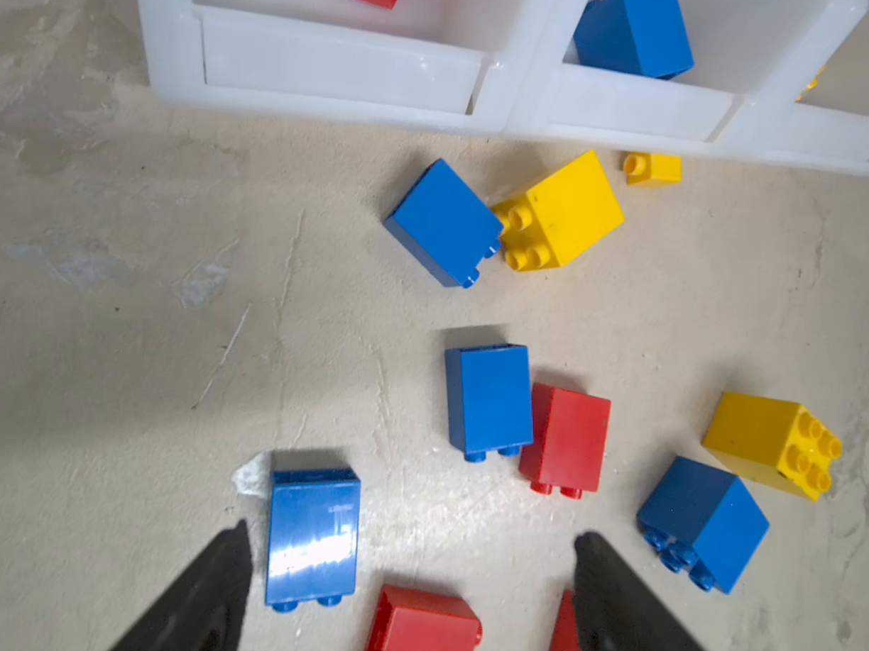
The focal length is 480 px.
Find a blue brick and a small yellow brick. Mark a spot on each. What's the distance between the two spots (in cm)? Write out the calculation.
Blue brick: pixel (703, 525), depth ~ 21.0 cm
Small yellow brick: pixel (652, 171), depth ~ 22.9 cm
Offset in the image plane ~ 15.1 cm
Depth offset = 22.9 - 21.0 = 1.9 cm
Distance = sqrt(offset in the image plane**2 + depth offset**2) = sqrt(15.1**2 + 1.9**2) = 15.2 cm
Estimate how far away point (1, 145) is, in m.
0.157
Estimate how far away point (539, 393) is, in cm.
21.5
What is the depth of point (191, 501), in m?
0.171
